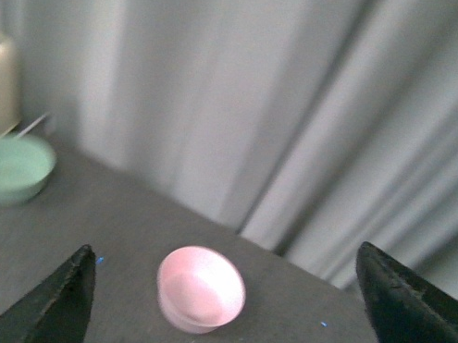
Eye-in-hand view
<question>Does the pink bowl at 201,288 span less than 20 centimetres in width?</question>
<answer>Yes.</answer>
<question>Going from the green bowl at 6,168 to the pink bowl at 201,288, what are the camera-frame left/right, up/down and forward/back distances? Measure in cm.</question>
<answer>right 30.1, down 17.2, back 4.1</answer>
